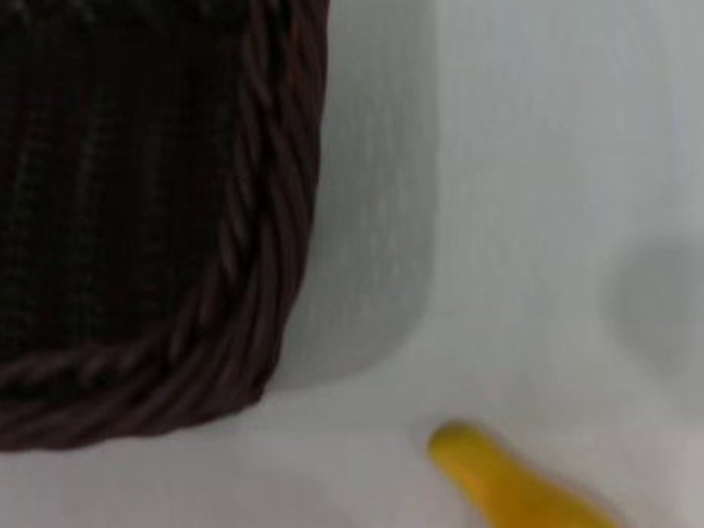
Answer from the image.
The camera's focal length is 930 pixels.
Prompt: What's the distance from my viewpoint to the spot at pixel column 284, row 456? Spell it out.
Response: twenty-seven centimetres

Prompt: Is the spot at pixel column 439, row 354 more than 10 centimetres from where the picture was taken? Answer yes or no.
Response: yes

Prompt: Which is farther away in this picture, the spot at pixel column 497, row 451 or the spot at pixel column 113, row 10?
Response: the spot at pixel column 113, row 10

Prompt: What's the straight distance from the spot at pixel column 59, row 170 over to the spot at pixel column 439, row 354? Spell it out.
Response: thirteen centimetres

